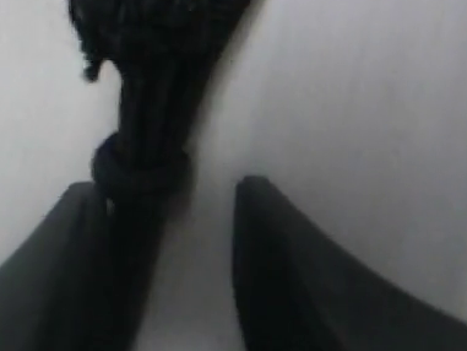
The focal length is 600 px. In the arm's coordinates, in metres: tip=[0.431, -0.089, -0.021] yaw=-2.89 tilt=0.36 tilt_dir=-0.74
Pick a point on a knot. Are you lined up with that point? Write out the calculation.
Knot: pixel (120, 181)
Where the gripper would land: (196, 219)
Error right in the image ≈ -0.015 m
Error up in the image ≈ 0.011 m
Image right, in the arm's axes = (cos(yaw), sin(yaw)) = (cos(-2.89), sin(-2.89)) = (-0.969, -0.249)
Image up, in the arm's axes = (-sin(yaw), cos(yaw)) = (0.249, -0.969)
Move = error right · image right + error up · image up = -0.015 · (-0.969, -0.249) + 0.011 · (0.249, -0.969) = (0.017, -0.007) m
New position = tip + move = (0.431, -0.089) + (0.017, -0.007) = (0.448, -0.096) m
Distance to move = √(0.017² + (-0.007)²) = 0.018 m
Lined up (within 0.02 m)? 0.018 < 0.02, so yes
